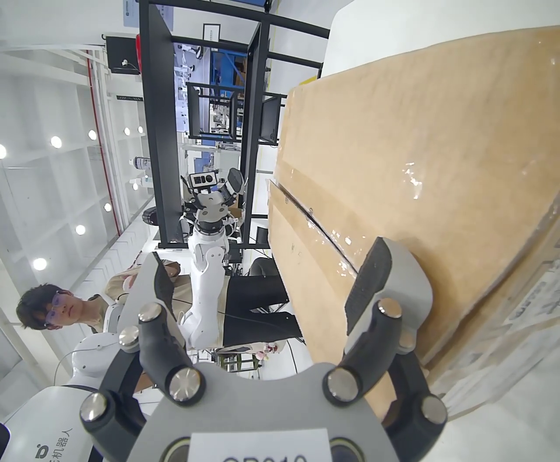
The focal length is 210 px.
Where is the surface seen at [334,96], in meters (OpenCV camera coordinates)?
(0.047, -0.101, 0.162)

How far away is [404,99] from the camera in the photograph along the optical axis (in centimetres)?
9.7

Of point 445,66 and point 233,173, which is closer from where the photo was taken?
point 445,66

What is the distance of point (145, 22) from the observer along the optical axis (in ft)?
1.670

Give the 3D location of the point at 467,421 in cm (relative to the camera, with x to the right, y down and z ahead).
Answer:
(20.4, 20.5, 19.6)

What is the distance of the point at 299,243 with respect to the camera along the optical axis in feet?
0.747

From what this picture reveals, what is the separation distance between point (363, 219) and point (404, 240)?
33 millimetres

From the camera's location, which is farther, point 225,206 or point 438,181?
point 225,206

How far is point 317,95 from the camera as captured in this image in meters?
0.190

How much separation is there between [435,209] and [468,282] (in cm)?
2.9

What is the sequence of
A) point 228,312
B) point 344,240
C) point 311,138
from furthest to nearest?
point 228,312 → point 311,138 → point 344,240

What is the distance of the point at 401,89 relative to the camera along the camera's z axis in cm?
9.9

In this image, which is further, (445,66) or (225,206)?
(225,206)

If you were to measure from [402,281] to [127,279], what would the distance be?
113.9 centimetres

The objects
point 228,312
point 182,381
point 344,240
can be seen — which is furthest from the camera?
point 228,312

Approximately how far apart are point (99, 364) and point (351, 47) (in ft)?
2.891

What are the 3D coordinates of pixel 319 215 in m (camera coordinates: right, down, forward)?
(0.039, -0.009, 0.183)

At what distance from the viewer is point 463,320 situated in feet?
0.239

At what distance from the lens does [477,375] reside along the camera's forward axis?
99 mm

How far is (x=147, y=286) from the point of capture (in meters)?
0.089

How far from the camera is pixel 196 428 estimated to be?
0.154 feet

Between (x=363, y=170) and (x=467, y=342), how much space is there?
9.5 cm
